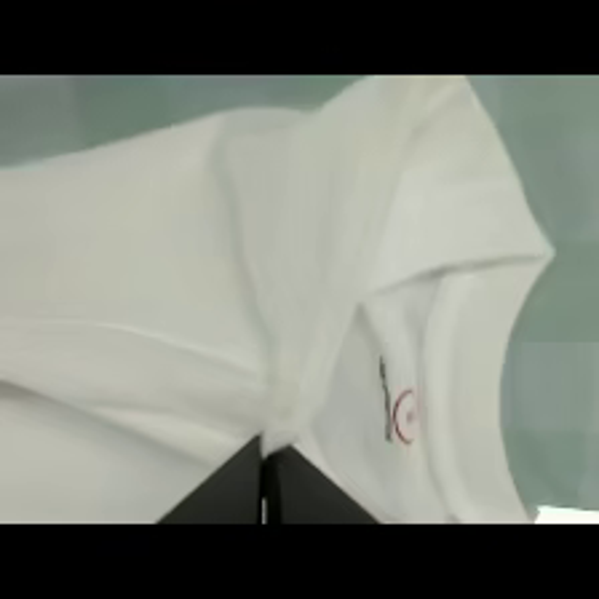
Can you tell how far the spot at pixel (544, 193) is from the camera? Report lengths in millimeters. Roughly is fine. Return JSON.
Answer: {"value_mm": 221}
Can you tell how far the spot at pixel (504, 132) is from the camera? Report lengths in millimeters. Roughly is fine. Return JSON.
Answer: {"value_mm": 220}
Can you tell how far the spot at pixel (525, 429) is from the camera? Report lengths in millimeters. Roughly is fine. Return JSON.
Answer: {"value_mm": 253}
Can you tell how far the spot at pixel (298, 471) is from the camera? Report lengths in millimeters. Roughly is fine. Return JSON.
Answer: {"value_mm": 161}
